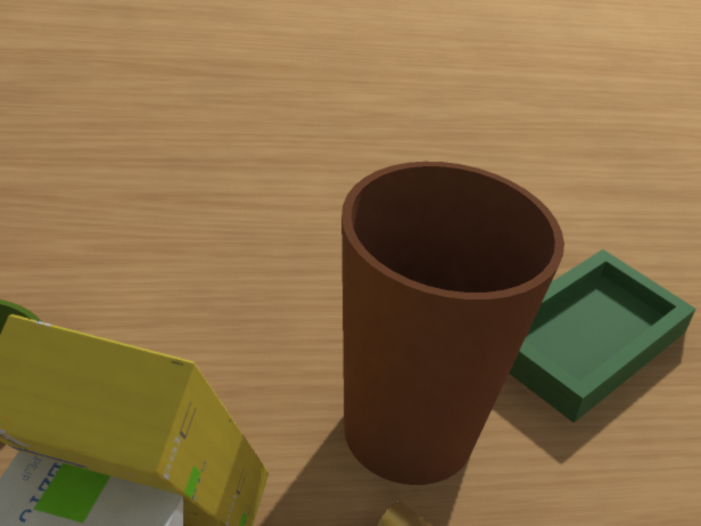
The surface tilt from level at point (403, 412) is 84 deg.
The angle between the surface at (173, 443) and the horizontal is 90 deg.
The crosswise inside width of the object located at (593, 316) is 39 mm.
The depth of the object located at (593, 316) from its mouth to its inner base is 8 mm.
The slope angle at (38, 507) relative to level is 0 deg.
